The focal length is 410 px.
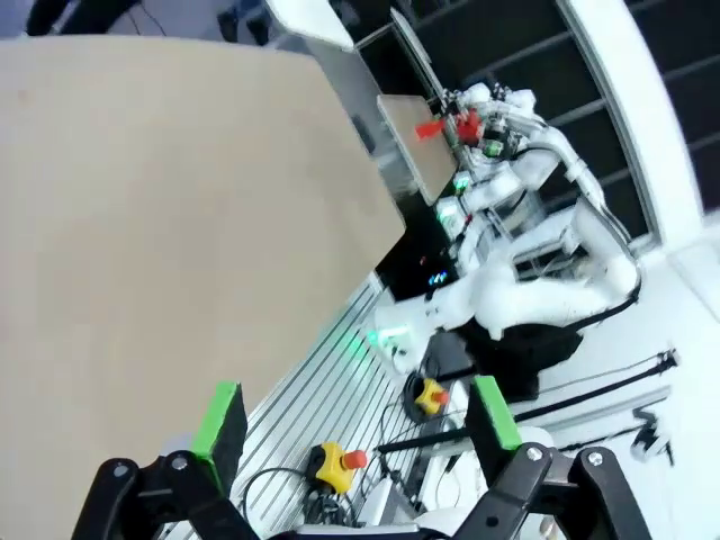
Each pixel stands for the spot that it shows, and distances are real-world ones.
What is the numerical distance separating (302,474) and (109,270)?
520 millimetres

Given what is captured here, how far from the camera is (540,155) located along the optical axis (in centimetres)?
92.9

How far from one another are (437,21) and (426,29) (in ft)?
0.48

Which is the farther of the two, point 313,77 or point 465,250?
point 465,250

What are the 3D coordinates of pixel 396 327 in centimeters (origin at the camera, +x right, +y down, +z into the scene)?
(10.2, 14.0, 110.0)

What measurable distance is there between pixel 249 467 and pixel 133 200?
452 mm

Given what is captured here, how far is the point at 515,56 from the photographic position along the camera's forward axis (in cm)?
361.6

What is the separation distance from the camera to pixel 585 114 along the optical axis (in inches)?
140.66

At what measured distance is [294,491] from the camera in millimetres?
671

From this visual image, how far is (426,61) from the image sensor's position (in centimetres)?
393.0

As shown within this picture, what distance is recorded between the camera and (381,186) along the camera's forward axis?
1173mm

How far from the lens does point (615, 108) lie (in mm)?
3256

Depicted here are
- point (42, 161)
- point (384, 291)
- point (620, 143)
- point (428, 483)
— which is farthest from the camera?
point (620, 143)

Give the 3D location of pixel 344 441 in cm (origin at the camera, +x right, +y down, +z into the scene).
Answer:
(-3.1, 36.5, 85.2)

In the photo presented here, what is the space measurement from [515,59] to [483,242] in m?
2.33

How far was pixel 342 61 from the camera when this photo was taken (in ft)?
12.90

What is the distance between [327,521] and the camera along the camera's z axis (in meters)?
0.69

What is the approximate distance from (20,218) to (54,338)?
0.13 meters

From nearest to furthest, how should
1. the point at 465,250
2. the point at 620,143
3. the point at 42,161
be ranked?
the point at 42,161
the point at 465,250
the point at 620,143

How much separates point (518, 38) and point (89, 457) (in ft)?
14.98

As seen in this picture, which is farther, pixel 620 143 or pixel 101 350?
pixel 620 143

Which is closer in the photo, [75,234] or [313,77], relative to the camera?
[75,234]

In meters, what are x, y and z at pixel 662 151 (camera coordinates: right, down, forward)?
(2.986, -1.230, 3.108)
